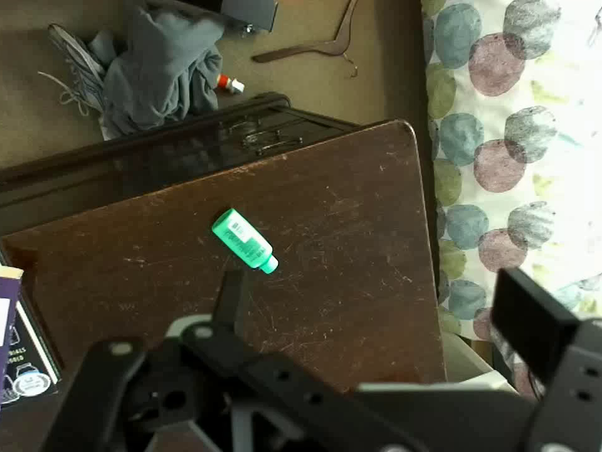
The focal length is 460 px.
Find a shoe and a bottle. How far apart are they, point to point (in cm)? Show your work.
Shoe: pixel (84, 93), depth ≈ 117.1 cm
Bottle: pixel (231, 228), depth ≈ 56.8 cm
Gap across the image ≈ 56.4 cm
Depth gap = 117.1 - 56.8 = 60.3 cm
Distance = √(gap across the image² + depth gap²) = √(56.4² + 60.3²) = 82.6 cm
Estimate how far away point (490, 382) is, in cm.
123.8
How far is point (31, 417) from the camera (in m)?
0.611
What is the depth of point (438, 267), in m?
1.413
